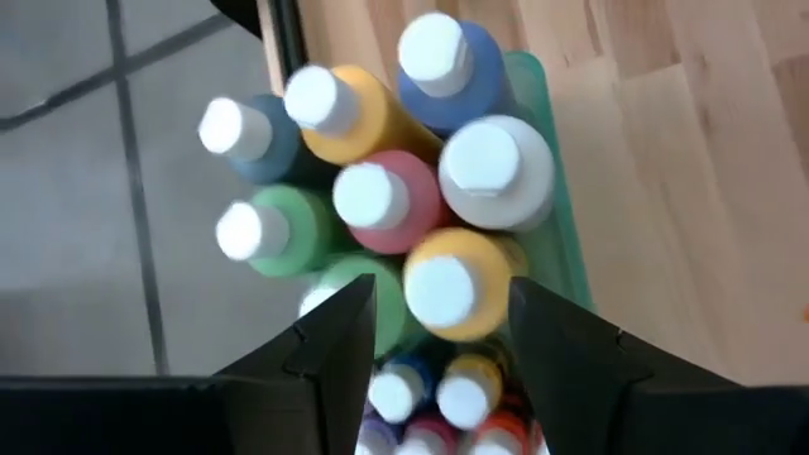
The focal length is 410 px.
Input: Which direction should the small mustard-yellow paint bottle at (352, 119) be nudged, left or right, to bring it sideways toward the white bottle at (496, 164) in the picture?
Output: Right.
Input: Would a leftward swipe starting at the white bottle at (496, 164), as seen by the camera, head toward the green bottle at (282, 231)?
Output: Yes.
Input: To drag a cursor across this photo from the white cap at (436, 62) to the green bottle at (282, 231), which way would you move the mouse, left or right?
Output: Left.
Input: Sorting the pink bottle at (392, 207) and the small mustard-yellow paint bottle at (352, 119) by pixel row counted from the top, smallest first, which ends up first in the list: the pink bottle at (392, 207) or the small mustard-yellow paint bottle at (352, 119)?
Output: The small mustard-yellow paint bottle.
